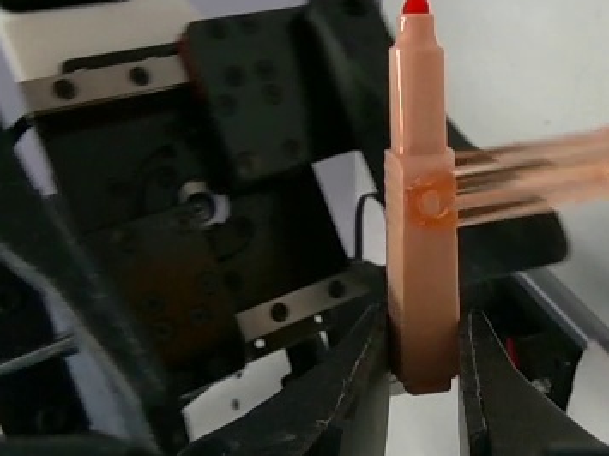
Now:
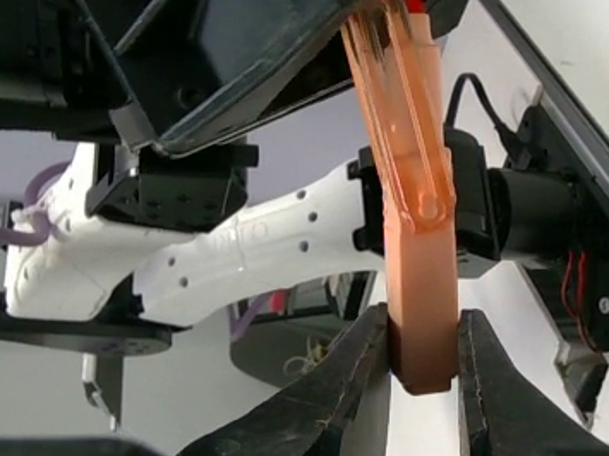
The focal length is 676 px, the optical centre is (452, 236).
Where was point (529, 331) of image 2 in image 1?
hidden
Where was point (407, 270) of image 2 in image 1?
moved
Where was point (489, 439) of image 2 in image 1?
on the gripper
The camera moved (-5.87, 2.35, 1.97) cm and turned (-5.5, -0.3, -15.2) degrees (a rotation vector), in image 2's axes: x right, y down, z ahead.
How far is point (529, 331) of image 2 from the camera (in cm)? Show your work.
In image 1: hidden, so can't triangulate
Estimated depth ~ 54.5 cm
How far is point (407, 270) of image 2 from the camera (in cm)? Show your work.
In image 1: it moved, so can't triangulate
Estimated depth ~ 13.0 cm
